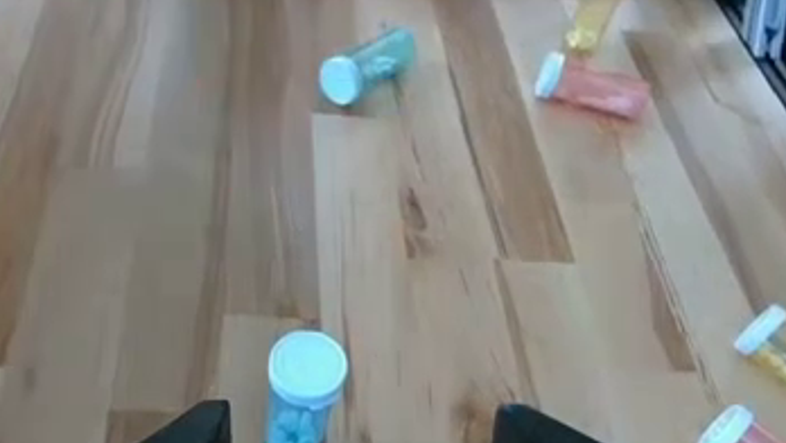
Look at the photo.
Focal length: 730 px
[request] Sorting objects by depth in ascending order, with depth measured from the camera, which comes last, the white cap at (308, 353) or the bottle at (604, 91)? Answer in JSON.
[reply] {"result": "the bottle"}
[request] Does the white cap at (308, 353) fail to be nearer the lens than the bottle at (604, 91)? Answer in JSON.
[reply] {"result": "no"}
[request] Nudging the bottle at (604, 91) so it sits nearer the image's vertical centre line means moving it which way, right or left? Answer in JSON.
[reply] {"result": "left"}
